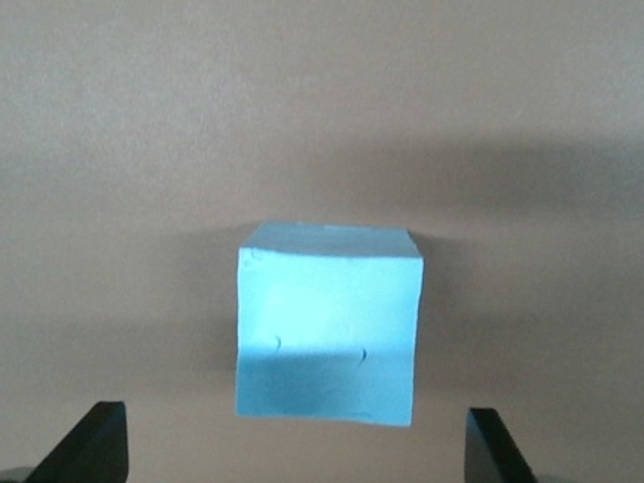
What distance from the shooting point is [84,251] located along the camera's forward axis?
24.8cm

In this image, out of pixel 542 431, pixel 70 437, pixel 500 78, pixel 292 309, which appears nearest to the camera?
pixel 70 437

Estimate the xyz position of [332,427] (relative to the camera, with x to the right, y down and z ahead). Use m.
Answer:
(0.005, 0.082, 0.257)

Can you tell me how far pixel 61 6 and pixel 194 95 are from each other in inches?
2.52

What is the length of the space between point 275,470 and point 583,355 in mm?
144

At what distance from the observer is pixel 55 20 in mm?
232

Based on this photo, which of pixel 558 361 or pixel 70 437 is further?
pixel 558 361

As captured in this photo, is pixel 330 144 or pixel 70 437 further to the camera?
pixel 330 144

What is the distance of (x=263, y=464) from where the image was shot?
10.28 inches

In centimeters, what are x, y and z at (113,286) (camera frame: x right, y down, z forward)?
(-8.9, 1.9, 25.0)

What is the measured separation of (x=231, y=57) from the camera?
0.232m

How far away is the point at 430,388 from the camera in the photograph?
0.252 meters

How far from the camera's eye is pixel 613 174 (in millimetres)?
234

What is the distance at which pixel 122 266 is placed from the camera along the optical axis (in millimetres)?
248

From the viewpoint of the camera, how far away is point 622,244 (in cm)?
23.8

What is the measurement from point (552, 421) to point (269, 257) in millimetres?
155

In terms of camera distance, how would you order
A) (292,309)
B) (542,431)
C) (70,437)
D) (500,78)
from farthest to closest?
1. (542,431)
2. (500,78)
3. (292,309)
4. (70,437)

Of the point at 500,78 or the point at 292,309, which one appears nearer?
the point at 292,309

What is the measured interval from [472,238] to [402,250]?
55mm

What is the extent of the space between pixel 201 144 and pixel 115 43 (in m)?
0.053

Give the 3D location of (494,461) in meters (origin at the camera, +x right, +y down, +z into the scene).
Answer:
(0.038, 0.048, 0.126)

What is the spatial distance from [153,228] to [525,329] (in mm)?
164

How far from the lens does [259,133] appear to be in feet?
0.775
